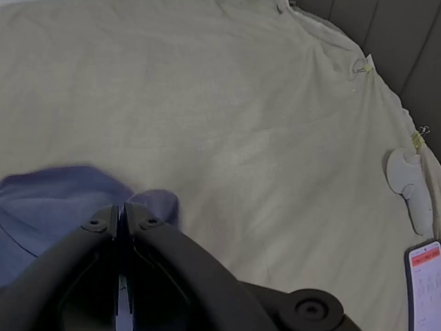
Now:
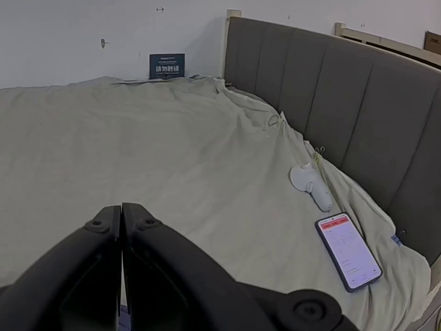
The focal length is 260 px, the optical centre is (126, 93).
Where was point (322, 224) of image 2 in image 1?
[413, 256]
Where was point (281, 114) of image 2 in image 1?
[368, 58]
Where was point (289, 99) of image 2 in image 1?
[383, 39]
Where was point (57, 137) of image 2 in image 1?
[53, 69]
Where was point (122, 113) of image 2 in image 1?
[149, 31]
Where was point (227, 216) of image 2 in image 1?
[300, 236]
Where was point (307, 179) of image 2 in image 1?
[409, 178]
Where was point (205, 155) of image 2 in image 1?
[272, 112]
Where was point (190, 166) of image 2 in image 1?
[249, 132]
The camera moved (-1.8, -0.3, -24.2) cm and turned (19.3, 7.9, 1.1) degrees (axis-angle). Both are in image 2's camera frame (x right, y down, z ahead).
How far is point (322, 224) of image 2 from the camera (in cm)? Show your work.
Same point in image 1: (413, 256)
Lens distortion: too large to triangulate
Estimated depth ≈ 35.3 cm
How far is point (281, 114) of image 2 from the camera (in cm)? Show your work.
Same point in image 1: (368, 58)
Lens distortion: too large to triangulate
Estimated depth ≈ 70.3 cm
